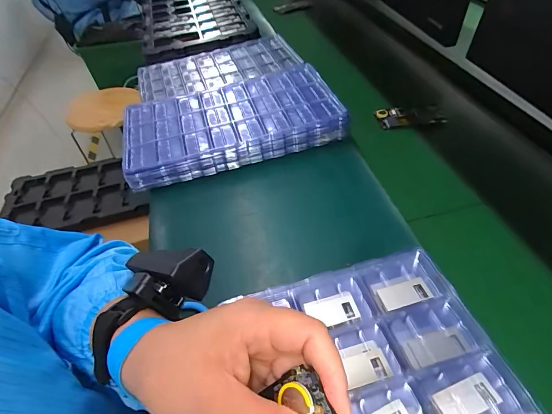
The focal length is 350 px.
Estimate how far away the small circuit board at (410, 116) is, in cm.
68.1
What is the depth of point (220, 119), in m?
0.63
